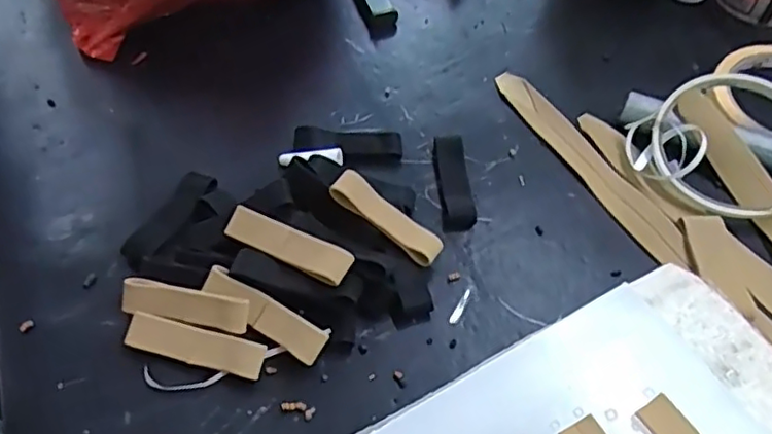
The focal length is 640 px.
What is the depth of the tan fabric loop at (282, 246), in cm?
29.8
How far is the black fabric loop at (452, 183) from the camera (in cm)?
35.1
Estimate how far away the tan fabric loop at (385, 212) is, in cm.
31.2
